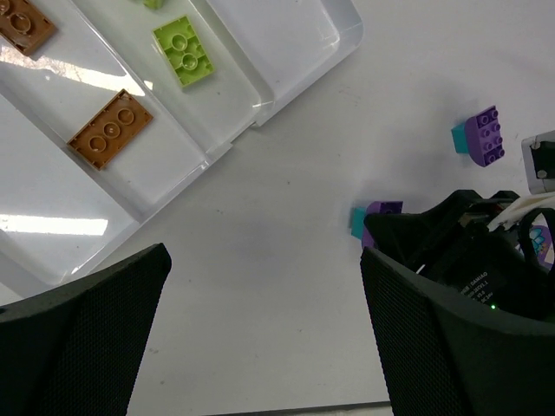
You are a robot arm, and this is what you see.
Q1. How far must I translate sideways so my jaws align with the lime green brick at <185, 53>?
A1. In the left-right direction, the lime green brick at <185, 53> is displaced from the claw by 71 mm left.

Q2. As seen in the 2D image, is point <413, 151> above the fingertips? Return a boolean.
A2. True.

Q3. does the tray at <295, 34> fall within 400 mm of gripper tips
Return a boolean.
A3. True

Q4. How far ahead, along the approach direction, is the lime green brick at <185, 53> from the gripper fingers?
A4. The remaining forward travel before the fingers are even with the lime green brick at <185, 53> is 192 mm.

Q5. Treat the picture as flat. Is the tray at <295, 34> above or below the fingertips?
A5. In the picture, the tray at <295, 34> is above the fingertips.

